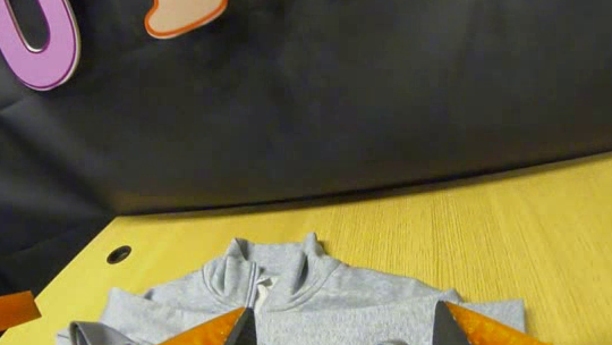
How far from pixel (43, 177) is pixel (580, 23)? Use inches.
38.1
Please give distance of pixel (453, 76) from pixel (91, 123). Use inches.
22.5
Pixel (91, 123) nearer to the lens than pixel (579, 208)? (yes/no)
no
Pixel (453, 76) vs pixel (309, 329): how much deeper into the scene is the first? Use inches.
4.1
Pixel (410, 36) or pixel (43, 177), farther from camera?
pixel (43, 177)
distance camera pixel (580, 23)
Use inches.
12.6
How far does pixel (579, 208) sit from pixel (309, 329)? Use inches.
13.2
